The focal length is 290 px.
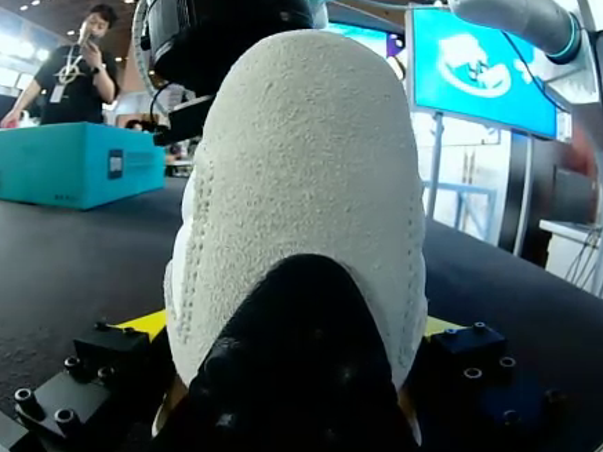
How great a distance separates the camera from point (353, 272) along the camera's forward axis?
0.208ft

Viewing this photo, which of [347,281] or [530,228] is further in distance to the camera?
[530,228]

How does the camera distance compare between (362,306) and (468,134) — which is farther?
(468,134)

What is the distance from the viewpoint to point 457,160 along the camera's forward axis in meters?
3.490

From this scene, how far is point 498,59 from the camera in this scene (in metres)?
1.241

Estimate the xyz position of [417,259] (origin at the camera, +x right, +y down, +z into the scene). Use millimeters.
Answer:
(30, 9, 70)

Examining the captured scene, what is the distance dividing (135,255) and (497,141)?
3.609 metres

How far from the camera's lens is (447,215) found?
3.117m

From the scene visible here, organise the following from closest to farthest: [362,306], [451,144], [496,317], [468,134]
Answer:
[362,306] < [496,317] < [468,134] < [451,144]

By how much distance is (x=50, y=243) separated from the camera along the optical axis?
0.733 ft

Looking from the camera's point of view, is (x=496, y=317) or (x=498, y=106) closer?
(x=496, y=317)

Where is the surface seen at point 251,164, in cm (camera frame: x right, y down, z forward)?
(-1.1, -1.4, 6.5)

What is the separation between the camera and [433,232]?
1.515ft

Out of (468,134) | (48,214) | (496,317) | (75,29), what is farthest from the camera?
(75,29)

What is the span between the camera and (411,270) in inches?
2.70

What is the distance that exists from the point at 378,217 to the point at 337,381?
38 mm

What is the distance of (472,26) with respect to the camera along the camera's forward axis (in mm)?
1210

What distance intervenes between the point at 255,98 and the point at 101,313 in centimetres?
16.1

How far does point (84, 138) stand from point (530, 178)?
217.0 cm

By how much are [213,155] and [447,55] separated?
1.733 meters

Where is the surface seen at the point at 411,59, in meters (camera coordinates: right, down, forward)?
(0.606, -0.880, 1.307)

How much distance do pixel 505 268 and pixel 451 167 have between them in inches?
151.29

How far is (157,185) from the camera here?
678 mm
